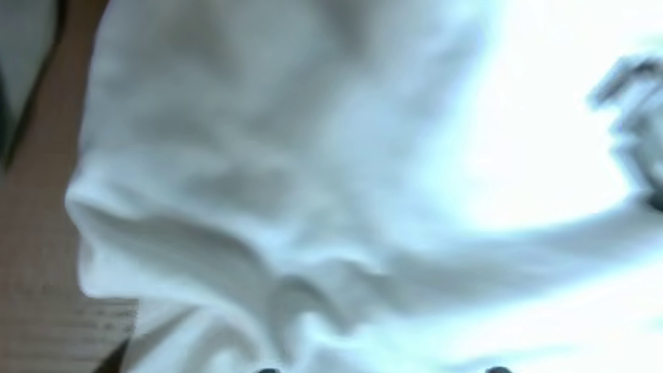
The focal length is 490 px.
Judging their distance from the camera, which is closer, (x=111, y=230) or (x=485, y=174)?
(x=111, y=230)

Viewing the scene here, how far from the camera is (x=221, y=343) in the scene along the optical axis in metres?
0.18

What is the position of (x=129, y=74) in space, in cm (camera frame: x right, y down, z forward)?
(-6.3, -3.5, 16.5)

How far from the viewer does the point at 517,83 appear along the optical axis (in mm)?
188

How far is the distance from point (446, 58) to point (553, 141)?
5.8 cm

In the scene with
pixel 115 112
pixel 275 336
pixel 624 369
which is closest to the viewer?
pixel 115 112

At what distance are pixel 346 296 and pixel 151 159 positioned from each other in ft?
0.28

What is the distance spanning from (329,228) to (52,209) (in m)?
0.09

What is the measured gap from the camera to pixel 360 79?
179 millimetres

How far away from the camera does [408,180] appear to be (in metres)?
0.19

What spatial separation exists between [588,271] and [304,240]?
0.12 metres

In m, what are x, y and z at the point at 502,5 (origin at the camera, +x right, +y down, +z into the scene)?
(0.063, -0.067, 0.179)

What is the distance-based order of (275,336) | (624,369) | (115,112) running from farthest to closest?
(624,369), (275,336), (115,112)

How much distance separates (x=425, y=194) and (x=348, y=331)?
6.3 cm

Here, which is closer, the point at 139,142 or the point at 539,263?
the point at 139,142

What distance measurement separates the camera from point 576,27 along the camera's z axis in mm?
187

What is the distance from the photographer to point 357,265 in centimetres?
19.3

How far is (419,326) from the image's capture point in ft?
0.65

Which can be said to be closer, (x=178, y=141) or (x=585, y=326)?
(x=178, y=141)

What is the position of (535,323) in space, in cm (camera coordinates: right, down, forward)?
(8.9, 6.0, 20.1)

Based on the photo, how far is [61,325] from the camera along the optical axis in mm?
173

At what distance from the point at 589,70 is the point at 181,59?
0.15m

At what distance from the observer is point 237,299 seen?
184 mm
